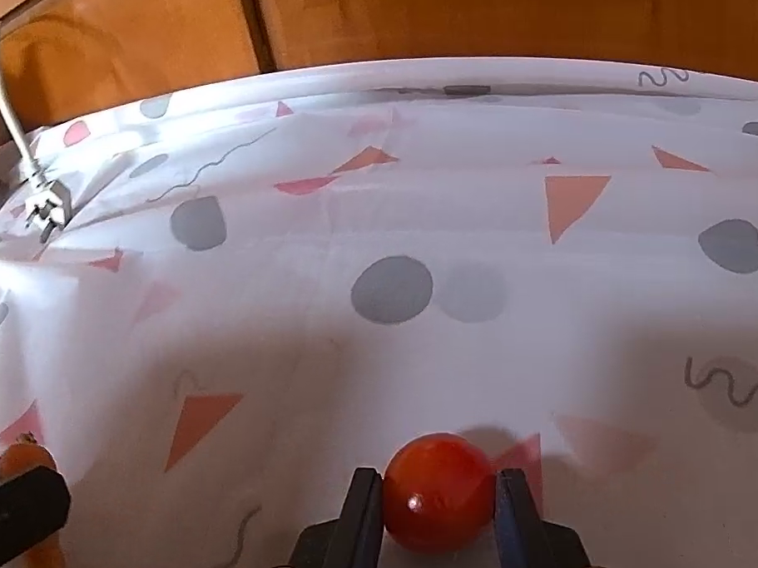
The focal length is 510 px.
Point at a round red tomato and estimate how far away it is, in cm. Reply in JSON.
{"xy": [437, 505], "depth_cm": 11.0}
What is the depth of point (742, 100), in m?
0.26
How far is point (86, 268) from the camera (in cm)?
20.4
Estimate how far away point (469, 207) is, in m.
0.19
